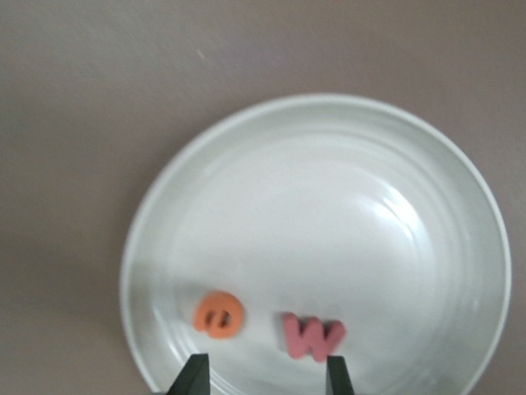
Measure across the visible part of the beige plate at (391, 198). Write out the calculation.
Real span ~ 19.7 cm
Edge pixels: (130, 350), (495, 200)
Span in pixels = sqrt((495 - 130)**2 + (350 - 200)**2) = 395 px
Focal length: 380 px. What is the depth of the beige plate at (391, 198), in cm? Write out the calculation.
Depth = focal length * real span / span in pixels = 380 * 19.7 / 395 = 19.0 cm
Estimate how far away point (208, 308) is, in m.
0.207
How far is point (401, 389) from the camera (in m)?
0.225
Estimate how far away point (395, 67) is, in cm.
19.9
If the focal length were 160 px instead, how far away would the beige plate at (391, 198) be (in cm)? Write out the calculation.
Depth = focal length * real span / span in pixels = 160 * 19.7 / 395 = 8.0 cm
